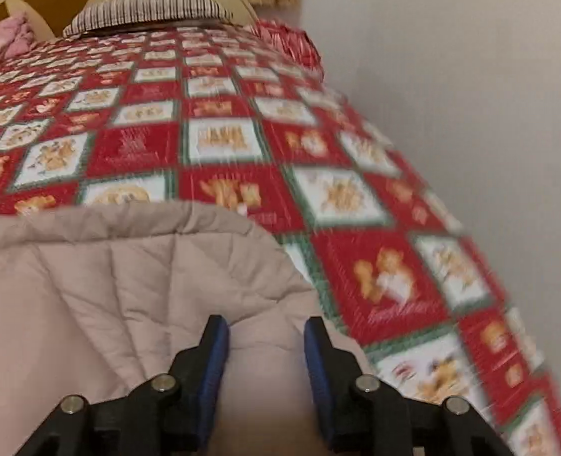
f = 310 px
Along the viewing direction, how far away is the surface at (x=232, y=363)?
10.3 centimetres.
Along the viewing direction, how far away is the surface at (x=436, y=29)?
93.3 centimetres.
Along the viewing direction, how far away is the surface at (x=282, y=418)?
8.3 centimetres.
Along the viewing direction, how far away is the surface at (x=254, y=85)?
47.8 centimetres.
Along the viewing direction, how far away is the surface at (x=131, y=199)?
22.9 centimetres.
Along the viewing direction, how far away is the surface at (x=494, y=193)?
89.0 centimetres.
